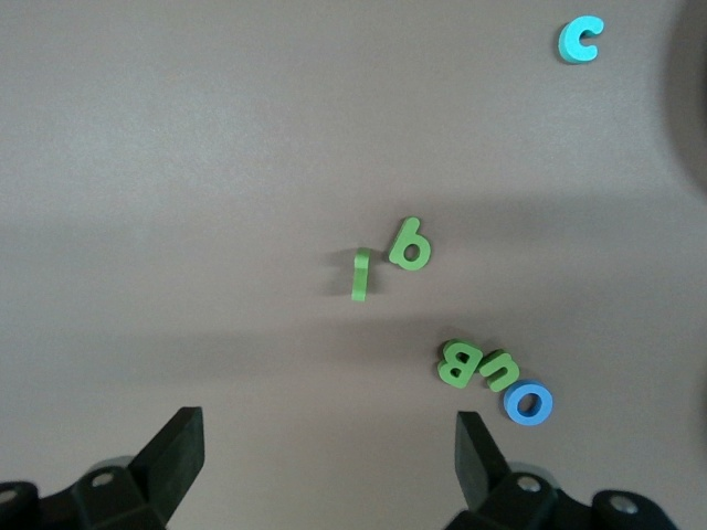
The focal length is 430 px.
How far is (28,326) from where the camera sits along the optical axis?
0.966ft

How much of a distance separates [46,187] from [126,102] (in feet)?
0.254

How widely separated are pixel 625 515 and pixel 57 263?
0.328 metres

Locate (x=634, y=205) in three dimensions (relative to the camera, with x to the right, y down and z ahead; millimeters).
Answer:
(184, -42, 281)

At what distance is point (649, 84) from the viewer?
0.870ft

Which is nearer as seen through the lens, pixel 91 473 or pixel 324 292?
pixel 91 473

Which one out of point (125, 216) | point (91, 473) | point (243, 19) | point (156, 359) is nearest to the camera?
point (91, 473)

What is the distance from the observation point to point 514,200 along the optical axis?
27.9cm

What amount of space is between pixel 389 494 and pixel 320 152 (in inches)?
10.05

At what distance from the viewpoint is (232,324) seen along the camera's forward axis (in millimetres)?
295

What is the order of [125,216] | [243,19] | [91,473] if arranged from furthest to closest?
[125,216]
[243,19]
[91,473]

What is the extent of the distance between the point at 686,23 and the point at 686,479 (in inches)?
12.60

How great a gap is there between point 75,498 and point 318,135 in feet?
0.733

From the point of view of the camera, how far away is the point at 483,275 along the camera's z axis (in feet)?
0.951

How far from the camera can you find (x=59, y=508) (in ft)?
0.335

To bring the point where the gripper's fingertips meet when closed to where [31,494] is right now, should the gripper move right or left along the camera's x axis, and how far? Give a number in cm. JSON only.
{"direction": "left", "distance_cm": 6.9}

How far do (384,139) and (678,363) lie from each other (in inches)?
10.35

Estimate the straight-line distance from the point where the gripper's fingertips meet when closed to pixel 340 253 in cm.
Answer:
14.2

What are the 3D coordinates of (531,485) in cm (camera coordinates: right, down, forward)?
(4.2, 5.2, 10.2)

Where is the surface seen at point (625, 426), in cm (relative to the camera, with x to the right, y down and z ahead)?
(19.9, 11.6, 31.4)

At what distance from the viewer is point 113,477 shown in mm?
107

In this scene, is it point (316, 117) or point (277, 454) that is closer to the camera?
point (316, 117)

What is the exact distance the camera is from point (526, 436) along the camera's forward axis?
315 mm

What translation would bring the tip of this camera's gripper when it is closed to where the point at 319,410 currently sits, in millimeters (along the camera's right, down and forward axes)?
(-17, 39, 145)

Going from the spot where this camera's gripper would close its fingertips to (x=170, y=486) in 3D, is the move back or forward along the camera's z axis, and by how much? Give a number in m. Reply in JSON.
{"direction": "back", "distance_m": 0.039}

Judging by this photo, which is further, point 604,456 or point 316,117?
point 604,456

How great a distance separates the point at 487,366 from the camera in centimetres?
29.5
